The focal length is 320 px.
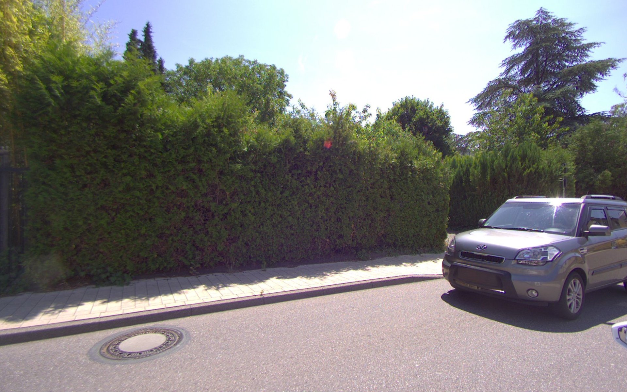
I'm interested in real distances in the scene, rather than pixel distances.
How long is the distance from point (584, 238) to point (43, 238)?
8.01 metres

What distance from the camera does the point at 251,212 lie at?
6.37 meters

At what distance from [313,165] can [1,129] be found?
5373 millimetres

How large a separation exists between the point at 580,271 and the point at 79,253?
7301mm

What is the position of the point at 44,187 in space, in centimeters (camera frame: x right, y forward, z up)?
(-396, 470, 16)

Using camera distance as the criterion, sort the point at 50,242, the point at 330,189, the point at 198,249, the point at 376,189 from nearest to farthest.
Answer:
the point at 50,242 < the point at 198,249 < the point at 330,189 < the point at 376,189

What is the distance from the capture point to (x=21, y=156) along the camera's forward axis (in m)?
4.72

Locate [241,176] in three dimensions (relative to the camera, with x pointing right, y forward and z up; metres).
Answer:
(-1.45, 6.28, 0.41)

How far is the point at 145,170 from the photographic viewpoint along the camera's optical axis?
548cm

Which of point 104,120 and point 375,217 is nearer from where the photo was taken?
point 104,120

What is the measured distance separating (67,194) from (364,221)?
19.2 ft

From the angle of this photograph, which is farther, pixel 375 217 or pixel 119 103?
pixel 375 217

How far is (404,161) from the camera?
8513 millimetres

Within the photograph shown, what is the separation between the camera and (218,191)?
618 cm

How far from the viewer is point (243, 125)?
662 cm

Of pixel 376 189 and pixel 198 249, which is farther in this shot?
pixel 376 189

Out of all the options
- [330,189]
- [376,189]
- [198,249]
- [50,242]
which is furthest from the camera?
[376,189]

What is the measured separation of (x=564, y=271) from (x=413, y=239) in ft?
14.5

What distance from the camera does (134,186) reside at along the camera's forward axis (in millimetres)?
5345

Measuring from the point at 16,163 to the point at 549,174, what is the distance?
15705 millimetres

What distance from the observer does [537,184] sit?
12.2 meters

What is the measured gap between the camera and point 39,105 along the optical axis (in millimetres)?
4663

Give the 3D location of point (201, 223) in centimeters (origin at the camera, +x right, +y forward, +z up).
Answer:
(-212, 598, -44)
